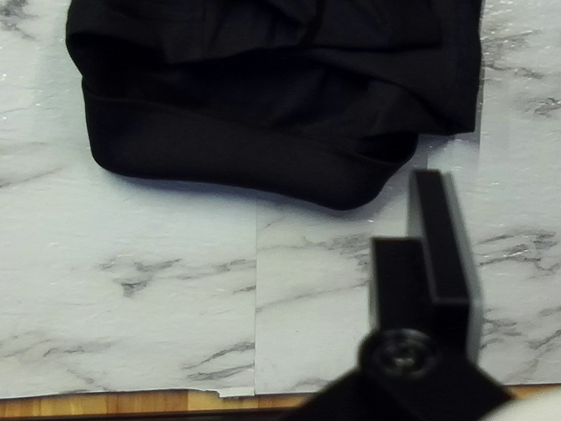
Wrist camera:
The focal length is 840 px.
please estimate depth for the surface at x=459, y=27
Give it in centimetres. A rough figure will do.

About 53 centimetres

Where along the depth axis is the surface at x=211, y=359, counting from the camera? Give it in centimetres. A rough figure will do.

About 54 centimetres

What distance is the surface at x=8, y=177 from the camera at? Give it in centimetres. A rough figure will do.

About 51 centimetres

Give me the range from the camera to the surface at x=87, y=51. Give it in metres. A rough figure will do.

About 0.47 metres

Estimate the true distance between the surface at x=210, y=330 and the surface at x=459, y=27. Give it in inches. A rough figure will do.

About 10 inches

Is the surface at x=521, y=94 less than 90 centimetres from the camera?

Yes

